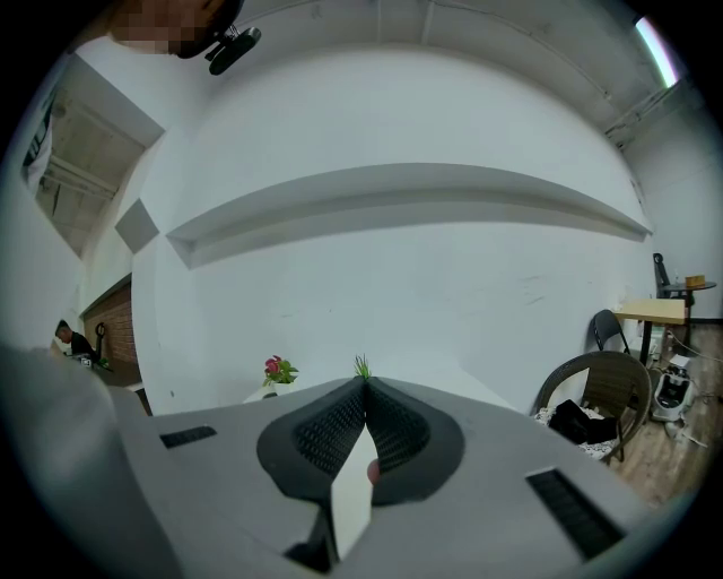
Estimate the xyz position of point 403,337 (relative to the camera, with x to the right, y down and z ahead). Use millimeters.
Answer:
(145, 170, 603)

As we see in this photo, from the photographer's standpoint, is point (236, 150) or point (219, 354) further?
point (219, 354)

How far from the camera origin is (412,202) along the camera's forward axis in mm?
622

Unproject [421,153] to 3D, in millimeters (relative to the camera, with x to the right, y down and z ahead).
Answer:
(195, -465, 469)

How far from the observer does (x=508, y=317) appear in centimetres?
58.4

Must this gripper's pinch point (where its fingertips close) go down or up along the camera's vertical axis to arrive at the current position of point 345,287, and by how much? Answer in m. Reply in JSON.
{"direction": "up", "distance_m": 0.064}

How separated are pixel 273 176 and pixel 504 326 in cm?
105.2

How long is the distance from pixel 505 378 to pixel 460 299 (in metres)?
0.437

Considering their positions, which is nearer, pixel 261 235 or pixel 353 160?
pixel 353 160

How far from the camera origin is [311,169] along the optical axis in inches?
19.05

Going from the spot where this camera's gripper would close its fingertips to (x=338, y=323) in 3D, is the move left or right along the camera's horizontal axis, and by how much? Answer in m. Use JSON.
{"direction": "left", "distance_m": 0.088}

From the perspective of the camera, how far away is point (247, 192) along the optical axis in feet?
1.617

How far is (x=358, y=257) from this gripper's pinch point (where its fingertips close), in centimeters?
54.4

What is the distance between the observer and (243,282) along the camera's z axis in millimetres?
639

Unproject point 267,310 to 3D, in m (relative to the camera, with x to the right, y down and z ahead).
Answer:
(-0.389, 0.078, 0.629)

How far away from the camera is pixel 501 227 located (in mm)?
601

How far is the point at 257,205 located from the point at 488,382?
3.932ft

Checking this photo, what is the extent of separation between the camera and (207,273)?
65.4 cm

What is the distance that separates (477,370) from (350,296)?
591mm

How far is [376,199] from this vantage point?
2.061 feet

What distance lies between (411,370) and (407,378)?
1.35 inches

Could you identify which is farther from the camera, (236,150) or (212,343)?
(212,343)

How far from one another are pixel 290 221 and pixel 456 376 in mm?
869

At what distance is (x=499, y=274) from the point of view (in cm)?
59.3

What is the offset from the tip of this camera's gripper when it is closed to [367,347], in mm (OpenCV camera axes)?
(20, 155, 501)
